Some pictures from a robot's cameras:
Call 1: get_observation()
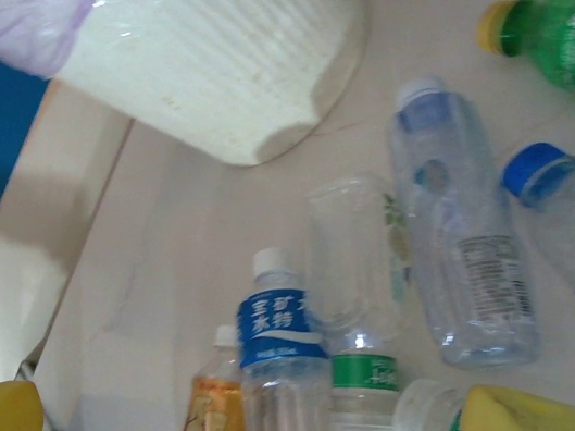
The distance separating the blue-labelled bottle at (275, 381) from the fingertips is 6.9 in.
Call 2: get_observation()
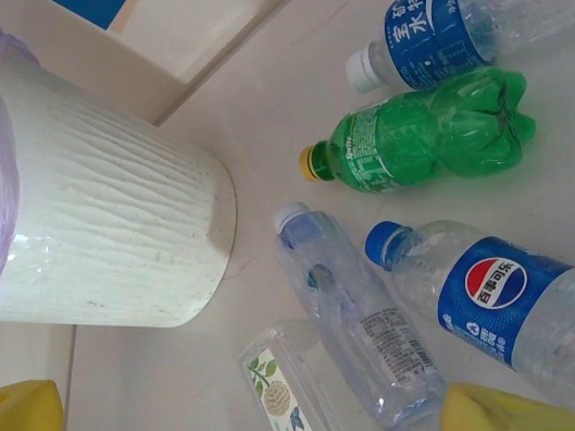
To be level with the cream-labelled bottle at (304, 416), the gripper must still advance 5.1 in.
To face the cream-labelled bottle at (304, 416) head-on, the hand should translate 1.4 in right and 5.8 in down.
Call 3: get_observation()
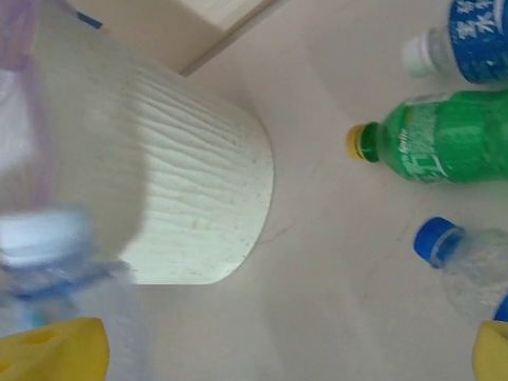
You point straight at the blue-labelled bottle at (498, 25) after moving 4.8 in right and 2.0 in up.
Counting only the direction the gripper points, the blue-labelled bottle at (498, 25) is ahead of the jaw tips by 7.5 in.
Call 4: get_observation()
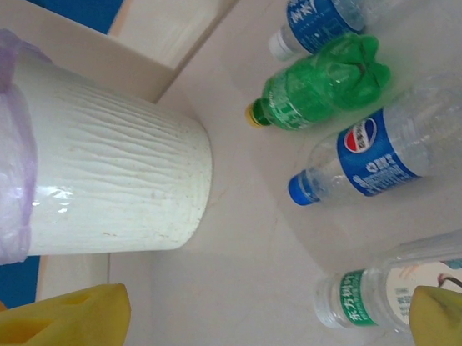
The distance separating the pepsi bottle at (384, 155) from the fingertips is 6.1 in.
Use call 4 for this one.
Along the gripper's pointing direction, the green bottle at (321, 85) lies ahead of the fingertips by 8.1 in.
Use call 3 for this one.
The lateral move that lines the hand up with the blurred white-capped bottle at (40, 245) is 3.8 in left.
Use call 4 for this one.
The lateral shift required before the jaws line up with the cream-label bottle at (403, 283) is 3.1 in right.
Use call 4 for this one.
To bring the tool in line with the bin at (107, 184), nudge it left.
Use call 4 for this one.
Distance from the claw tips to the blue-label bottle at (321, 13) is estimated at 10.4 in.
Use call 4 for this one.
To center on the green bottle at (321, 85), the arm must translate right.
